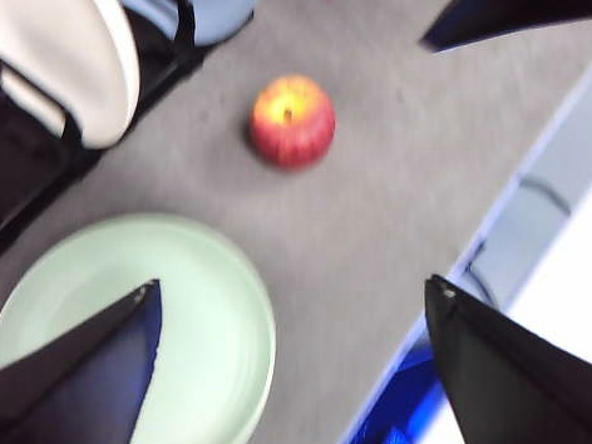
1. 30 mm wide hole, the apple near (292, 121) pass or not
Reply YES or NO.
NO
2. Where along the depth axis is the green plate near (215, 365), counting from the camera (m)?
0.421
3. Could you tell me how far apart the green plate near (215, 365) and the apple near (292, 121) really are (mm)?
194
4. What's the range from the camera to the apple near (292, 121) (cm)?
44.8
